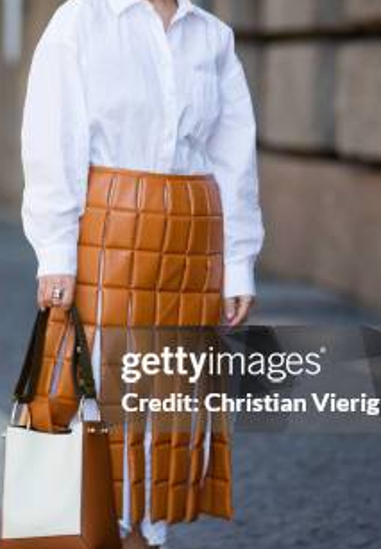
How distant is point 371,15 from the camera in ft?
58.0

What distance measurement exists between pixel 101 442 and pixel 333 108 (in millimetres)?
12589

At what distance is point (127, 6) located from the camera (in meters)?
7.23

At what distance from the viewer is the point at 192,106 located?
7238 mm

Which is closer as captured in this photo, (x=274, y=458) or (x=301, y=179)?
(x=274, y=458)

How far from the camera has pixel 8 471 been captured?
22.8 ft

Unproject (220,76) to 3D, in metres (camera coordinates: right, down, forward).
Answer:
(0.07, -0.44, 7.45)

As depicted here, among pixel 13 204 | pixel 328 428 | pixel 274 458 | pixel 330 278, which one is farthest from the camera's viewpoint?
pixel 13 204

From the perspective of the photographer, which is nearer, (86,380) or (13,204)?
(86,380)

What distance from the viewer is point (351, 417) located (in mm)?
6846

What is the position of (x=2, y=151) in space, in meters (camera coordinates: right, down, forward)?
(-1.76, -1.15, 31.47)

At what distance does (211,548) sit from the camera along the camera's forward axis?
945cm

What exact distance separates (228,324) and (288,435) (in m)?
5.12

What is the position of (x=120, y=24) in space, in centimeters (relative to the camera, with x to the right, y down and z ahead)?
(-15, -54, 722)

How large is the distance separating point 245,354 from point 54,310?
1.48 ft

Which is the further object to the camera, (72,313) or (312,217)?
(312,217)

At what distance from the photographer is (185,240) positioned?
7166 millimetres

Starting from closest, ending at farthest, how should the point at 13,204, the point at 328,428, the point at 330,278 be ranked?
the point at 328,428 → the point at 330,278 → the point at 13,204

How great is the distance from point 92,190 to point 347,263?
1150cm

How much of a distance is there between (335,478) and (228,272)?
380cm

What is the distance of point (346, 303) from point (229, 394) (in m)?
11.4

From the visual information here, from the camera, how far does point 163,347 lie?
713 cm

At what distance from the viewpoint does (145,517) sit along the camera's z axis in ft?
23.7
